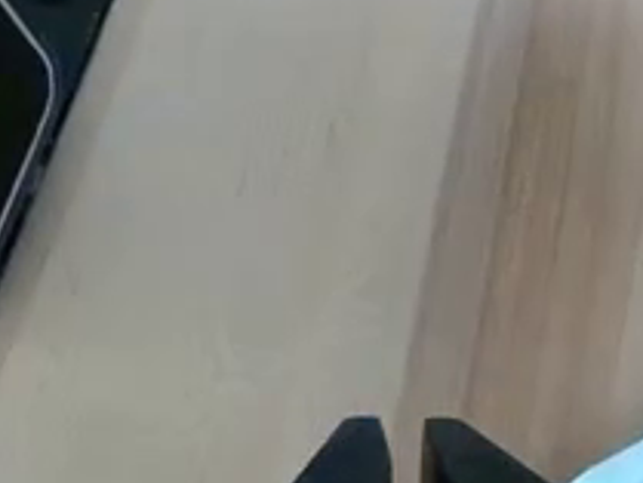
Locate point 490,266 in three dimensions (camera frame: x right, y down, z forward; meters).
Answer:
(0.026, 0.004, 0.151)

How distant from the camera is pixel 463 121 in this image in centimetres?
16.3

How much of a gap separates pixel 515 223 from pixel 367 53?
3.9 centimetres

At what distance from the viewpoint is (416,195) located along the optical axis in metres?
0.158

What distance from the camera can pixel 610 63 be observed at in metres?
0.164

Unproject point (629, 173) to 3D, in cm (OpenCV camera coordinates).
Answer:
(4.8, -1.0, 15.5)

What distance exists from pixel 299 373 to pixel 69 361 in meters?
0.036

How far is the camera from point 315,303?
0.499 ft

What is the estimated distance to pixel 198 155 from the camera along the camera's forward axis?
0.165m

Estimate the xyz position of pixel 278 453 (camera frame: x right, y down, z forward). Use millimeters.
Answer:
(-6, 31, 143)

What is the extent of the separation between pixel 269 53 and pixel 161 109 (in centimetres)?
2.0

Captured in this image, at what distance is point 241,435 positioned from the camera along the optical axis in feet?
0.475

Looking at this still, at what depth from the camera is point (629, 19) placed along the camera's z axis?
0.167 meters

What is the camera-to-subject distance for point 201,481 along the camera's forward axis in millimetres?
142

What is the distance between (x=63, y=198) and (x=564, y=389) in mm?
85

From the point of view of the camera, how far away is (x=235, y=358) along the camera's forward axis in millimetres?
150

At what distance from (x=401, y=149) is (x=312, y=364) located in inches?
1.51

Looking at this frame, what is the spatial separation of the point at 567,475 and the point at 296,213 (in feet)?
0.188
